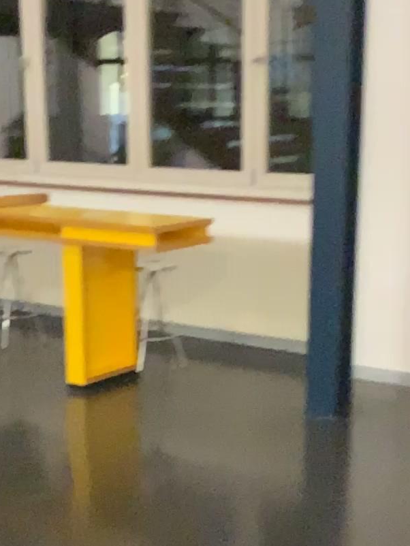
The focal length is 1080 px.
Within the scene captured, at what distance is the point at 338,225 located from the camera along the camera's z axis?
4.98 meters

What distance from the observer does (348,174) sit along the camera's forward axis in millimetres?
4999

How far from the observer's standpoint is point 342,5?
4892 mm

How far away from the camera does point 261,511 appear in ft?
12.5

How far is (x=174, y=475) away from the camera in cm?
418

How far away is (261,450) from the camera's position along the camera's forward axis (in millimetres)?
4470
